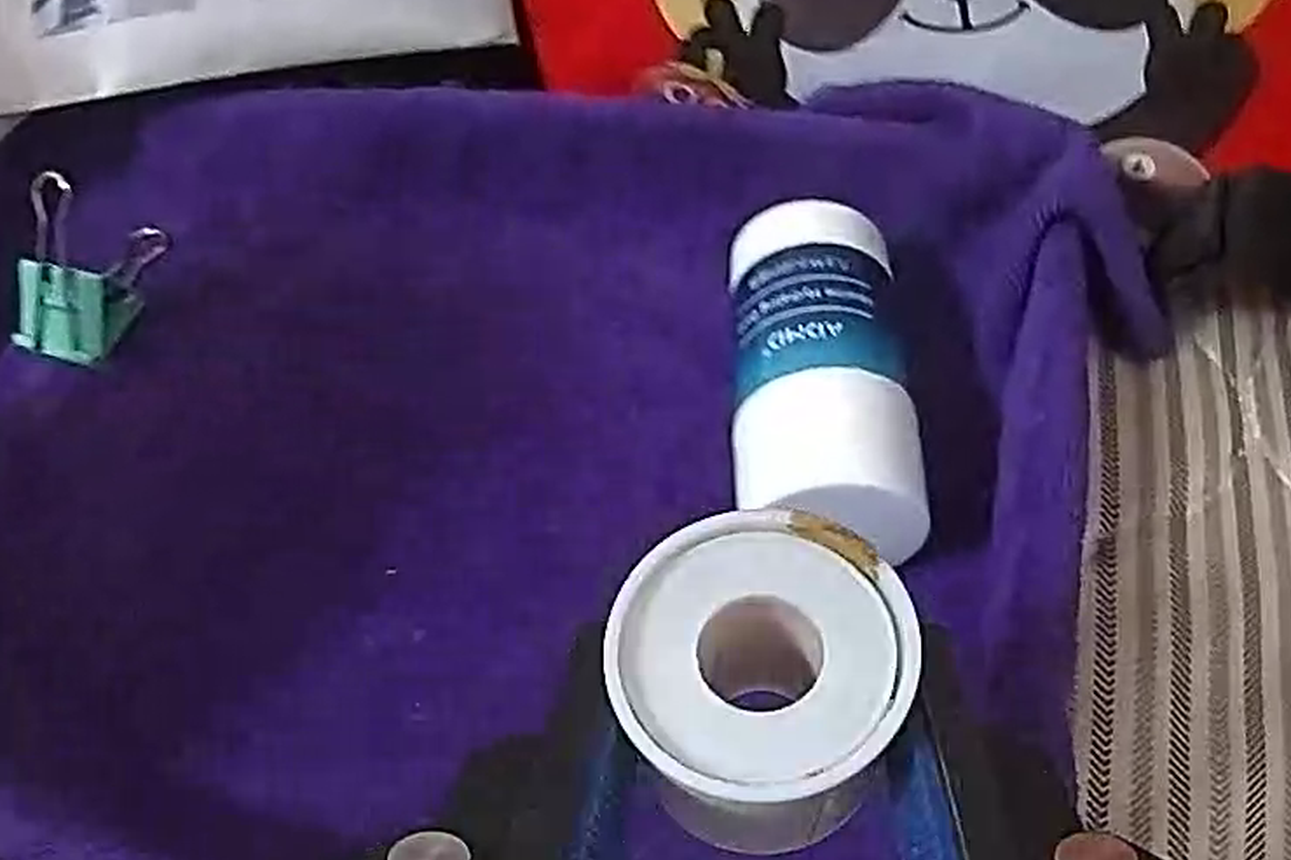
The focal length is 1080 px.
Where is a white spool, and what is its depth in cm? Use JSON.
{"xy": [763, 648], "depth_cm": 10.6}
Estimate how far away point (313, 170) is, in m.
0.282
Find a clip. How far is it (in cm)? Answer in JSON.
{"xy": [65, 309], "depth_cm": 26.1}
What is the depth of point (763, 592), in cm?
10.3
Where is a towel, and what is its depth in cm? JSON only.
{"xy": [182, 616], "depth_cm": 21.5}
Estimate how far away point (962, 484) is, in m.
0.220
